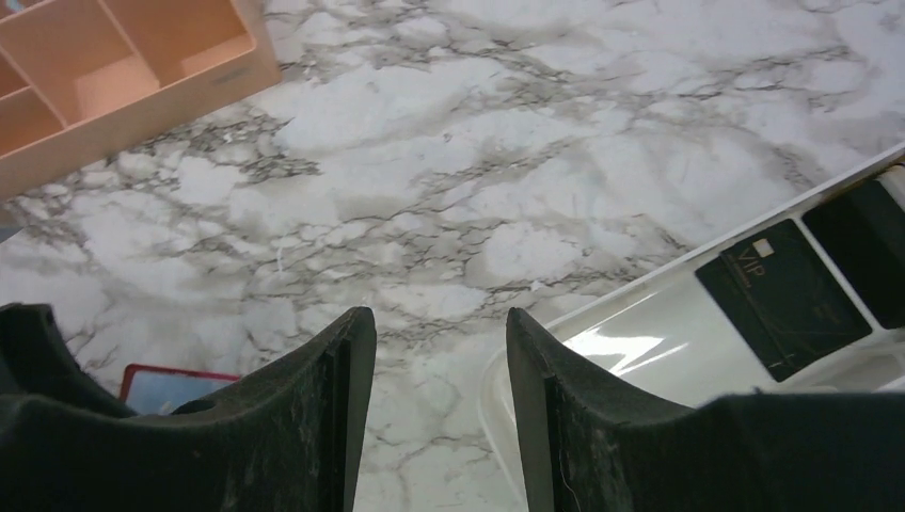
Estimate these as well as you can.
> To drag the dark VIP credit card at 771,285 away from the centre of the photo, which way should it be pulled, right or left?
Right.
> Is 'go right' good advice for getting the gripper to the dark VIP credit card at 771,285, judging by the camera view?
Yes.
